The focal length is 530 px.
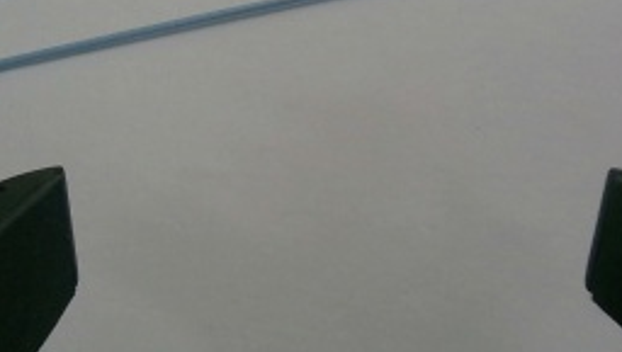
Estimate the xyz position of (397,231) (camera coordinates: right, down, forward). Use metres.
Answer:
(0.032, 0.021, 0.204)

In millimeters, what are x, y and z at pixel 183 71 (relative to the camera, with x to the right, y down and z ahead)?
(-63, -51, 254)

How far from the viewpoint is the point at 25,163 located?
22.7 cm

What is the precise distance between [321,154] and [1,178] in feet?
0.463

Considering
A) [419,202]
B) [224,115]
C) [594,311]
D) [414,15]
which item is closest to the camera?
[594,311]

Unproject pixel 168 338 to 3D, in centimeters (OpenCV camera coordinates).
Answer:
(-5.0, 5.7, 18.4)

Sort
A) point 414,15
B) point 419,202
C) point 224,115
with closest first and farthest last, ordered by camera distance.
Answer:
1. point 419,202
2. point 224,115
3. point 414,15

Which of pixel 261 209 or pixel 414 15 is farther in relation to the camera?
pixel 414 15

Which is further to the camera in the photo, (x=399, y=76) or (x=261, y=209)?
(x=399, y=76)

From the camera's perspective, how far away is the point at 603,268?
0.306ft

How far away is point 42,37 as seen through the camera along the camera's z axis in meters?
0.272

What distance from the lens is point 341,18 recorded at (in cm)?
26.9

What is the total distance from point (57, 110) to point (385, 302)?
0.571ft

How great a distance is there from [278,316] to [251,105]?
0.325 feet

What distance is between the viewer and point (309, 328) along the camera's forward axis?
0.185 metres

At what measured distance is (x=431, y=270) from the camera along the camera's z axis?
195mm

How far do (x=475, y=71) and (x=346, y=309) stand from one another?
0.420 feet

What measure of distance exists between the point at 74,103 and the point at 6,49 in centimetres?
6.3

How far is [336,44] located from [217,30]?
6.3 cm

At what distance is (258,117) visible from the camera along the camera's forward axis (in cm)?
23.6

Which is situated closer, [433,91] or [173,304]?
[173,304]

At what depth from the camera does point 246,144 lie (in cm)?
22.9

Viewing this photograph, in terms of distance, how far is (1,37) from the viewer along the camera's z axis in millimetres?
274
